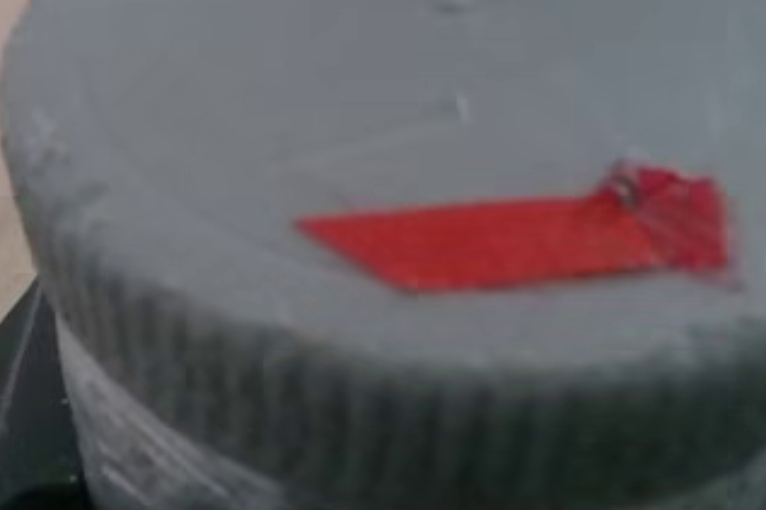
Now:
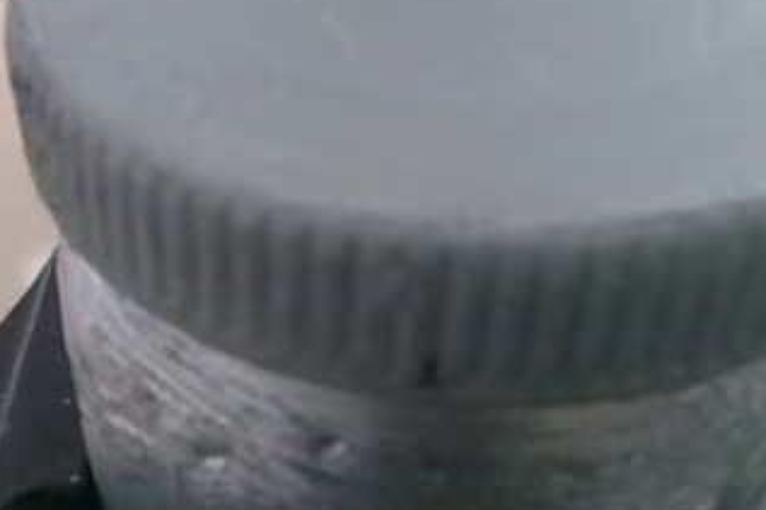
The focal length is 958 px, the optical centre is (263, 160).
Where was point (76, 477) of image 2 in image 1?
on the gripper
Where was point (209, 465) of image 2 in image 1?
moved
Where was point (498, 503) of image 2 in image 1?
on the gripper
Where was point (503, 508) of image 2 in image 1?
on the gripper
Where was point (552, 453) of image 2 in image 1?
on the gripper
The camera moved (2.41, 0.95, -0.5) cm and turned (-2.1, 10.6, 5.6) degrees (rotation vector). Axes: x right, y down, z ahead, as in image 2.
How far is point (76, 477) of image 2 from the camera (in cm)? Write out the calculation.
In image 1: it moves with the camera, so can't triangulate
Depth ≈ 6.1 cm
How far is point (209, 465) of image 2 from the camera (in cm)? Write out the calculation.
In image 1: it moved, so can't triangulate
Depth ≈ 5.5 cm
